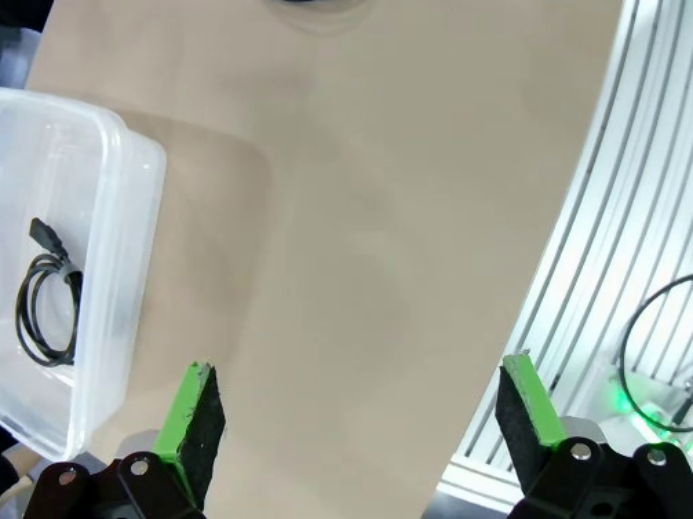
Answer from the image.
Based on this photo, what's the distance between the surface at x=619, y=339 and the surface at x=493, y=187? 28.5 cm.
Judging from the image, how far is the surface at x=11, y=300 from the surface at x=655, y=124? 77.2 cm.
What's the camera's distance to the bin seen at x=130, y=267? 42.5 cm.
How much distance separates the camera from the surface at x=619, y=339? 52.8 cm.
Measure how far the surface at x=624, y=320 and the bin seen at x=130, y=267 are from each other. 53.6 cm.
